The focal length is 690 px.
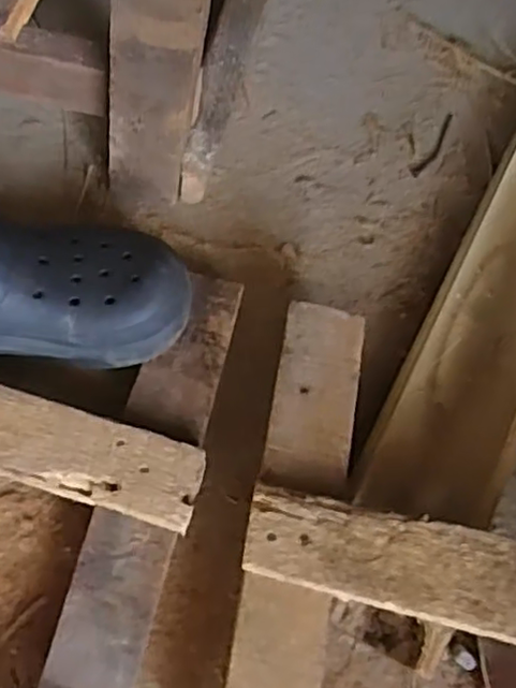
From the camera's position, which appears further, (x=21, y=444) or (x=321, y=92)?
(x=321, y=92)

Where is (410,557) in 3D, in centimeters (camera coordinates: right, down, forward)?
(8.8, 12.8, 46.3)

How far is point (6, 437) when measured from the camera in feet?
1.550

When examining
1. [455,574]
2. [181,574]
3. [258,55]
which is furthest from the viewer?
[258,55]

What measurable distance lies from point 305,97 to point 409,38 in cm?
15.4

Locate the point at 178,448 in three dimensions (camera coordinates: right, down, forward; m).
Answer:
(-0.060, 0.072, 0.496)

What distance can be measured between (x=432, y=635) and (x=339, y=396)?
0.158m

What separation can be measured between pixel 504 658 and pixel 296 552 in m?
0.178

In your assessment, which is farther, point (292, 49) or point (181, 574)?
point (292, 49)

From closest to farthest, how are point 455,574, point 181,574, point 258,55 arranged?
point 455,574, point 181,574, point 258,55

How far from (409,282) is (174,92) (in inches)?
10.93

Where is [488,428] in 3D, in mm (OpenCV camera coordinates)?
(174, 62, 596)

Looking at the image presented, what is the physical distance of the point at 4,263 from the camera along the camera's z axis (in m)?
0.465

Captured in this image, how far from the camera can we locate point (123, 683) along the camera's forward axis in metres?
0.456

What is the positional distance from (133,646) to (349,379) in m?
0.235

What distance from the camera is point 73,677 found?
0.450m

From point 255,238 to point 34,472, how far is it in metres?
0.294

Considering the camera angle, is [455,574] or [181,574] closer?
[455,574]

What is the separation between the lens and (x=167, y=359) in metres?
0.535

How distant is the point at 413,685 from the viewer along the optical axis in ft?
1.749

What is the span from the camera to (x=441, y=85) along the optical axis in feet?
2.461

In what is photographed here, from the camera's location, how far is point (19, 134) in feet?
2.071

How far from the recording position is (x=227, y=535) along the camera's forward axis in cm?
54.1
